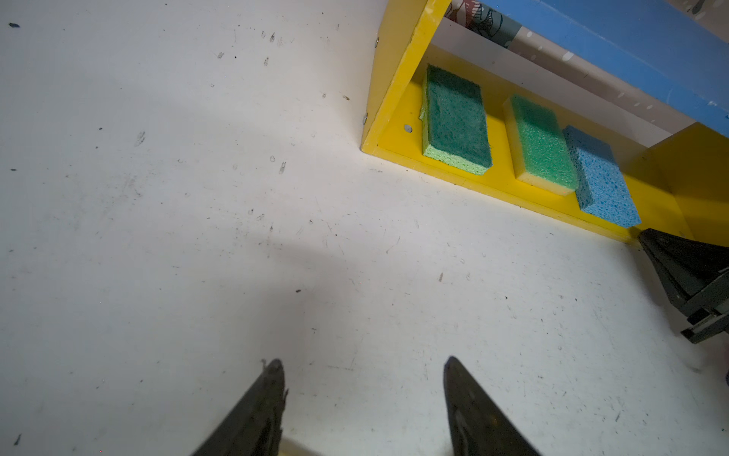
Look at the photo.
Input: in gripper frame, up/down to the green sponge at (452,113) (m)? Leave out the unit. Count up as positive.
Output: 0.063
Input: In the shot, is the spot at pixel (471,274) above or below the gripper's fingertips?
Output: above
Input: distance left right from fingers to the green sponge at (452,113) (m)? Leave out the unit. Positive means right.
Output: 0.092
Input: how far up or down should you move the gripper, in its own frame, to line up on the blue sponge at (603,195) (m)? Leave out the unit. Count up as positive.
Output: -0.022
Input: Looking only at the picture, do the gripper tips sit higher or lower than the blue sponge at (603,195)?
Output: lower
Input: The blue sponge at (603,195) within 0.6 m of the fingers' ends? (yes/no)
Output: yes
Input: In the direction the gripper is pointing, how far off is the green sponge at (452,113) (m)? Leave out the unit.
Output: 0.221
